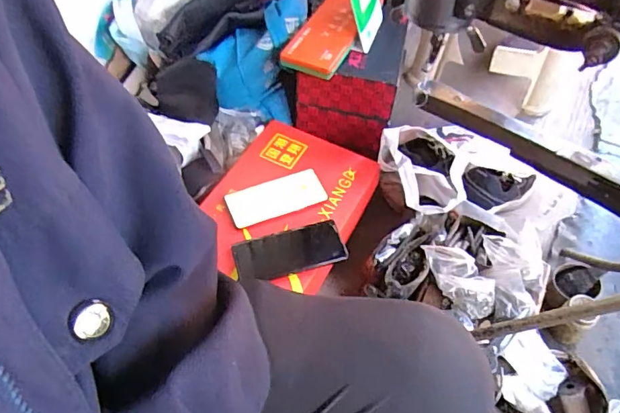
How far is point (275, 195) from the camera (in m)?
0.774
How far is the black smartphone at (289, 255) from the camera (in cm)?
72.6
